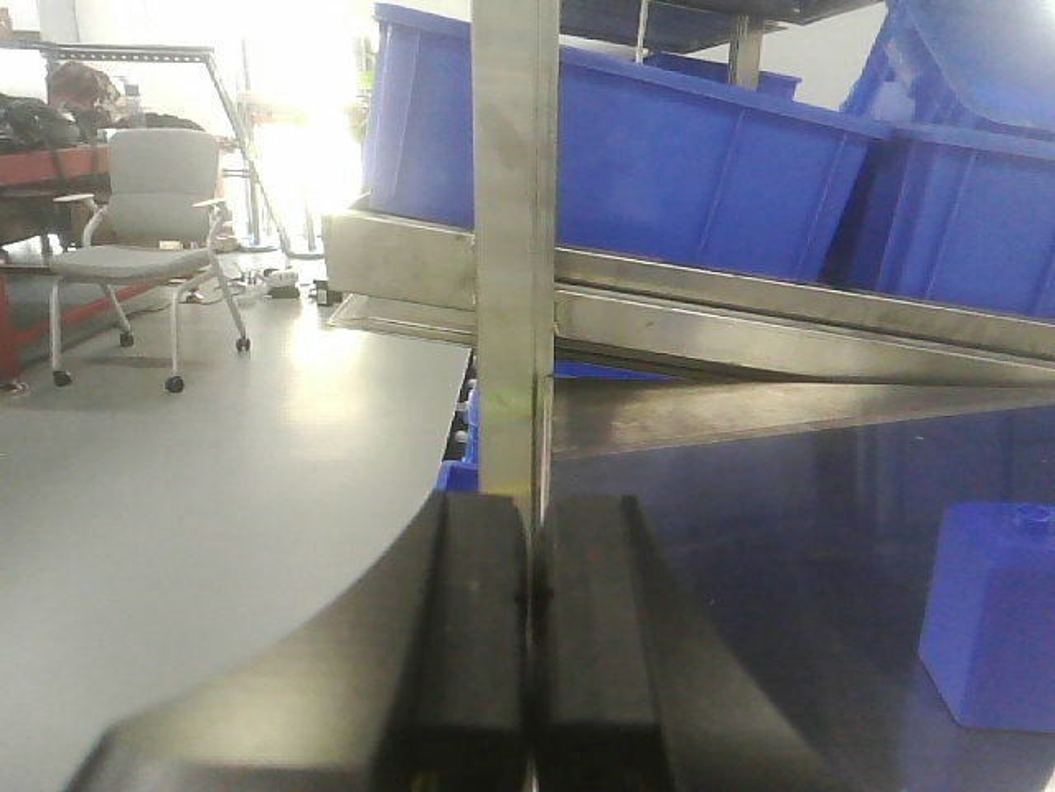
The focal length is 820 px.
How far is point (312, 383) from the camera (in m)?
2.65
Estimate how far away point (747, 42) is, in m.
1.52
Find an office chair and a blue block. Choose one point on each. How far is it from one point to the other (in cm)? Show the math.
Office chair: pixel (149, 230), depth ≈ 271.7 cm
Blue block: pixel (999, 617), depth ≈ 28.2 cm
Difference in the image plane ≈ 145.1 cm
Depth difference = 271.7 - 28.2 = 243.5 cm
Total distance = √(difference in the image plane² + depth difference²) = √(145.1² + 243.5²) = 283.5 cm
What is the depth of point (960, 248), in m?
0.71
